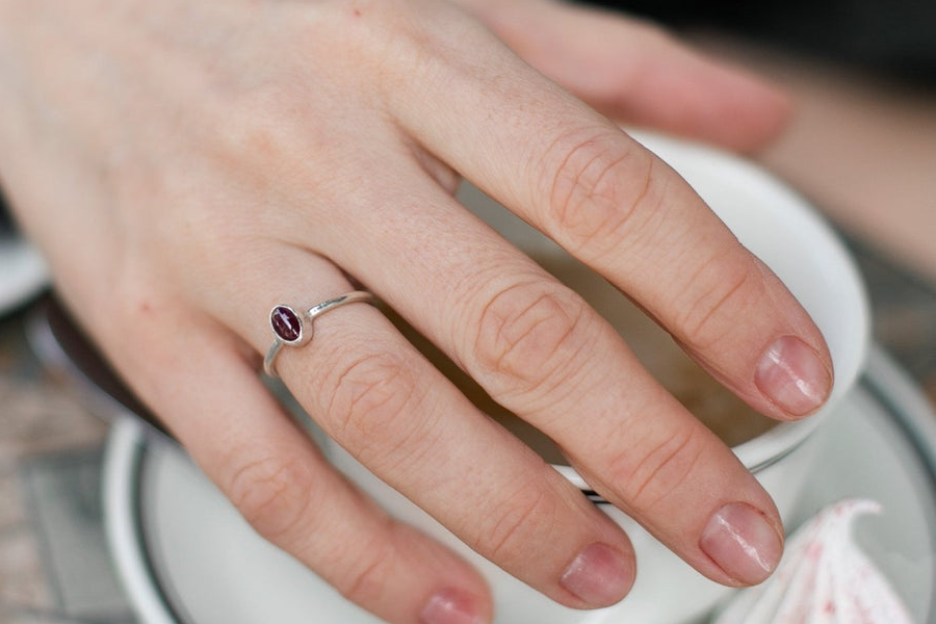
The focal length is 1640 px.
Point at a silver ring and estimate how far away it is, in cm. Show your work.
Pixel: (303, 322)
Opposite edges: (262, 362), (368, 290)
Apparent size = sqrt((368 - 262)**2 + (362 - 290)**2) = 128 px
Real size ~ 1.9 cm
Depth = focal length * real size / apparent size = 1640 * 1.9 / 128 = 24.3 cm
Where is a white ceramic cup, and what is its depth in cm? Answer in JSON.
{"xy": [764, 452], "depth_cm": 23.0}
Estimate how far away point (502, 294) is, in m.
0.231
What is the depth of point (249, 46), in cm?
26.3
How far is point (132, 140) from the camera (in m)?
0.270
